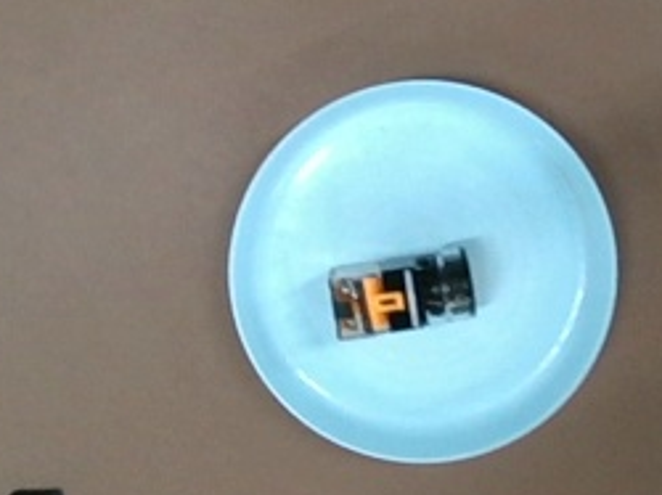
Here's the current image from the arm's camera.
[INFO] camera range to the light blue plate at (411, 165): 50 centimetres
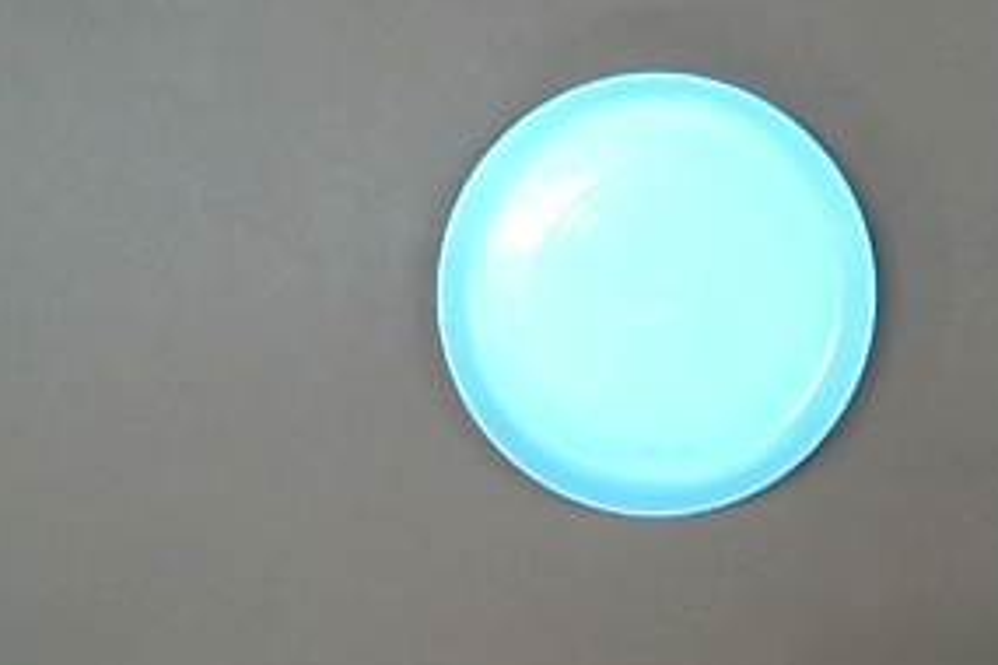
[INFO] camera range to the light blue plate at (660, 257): 58 centimetres
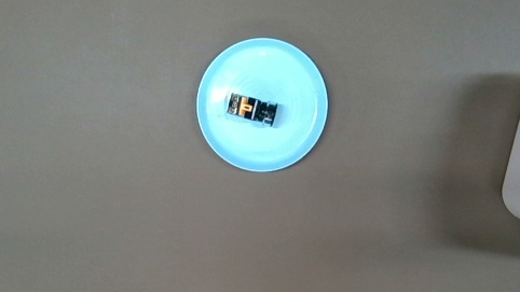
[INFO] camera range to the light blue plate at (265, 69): 59 centimetres
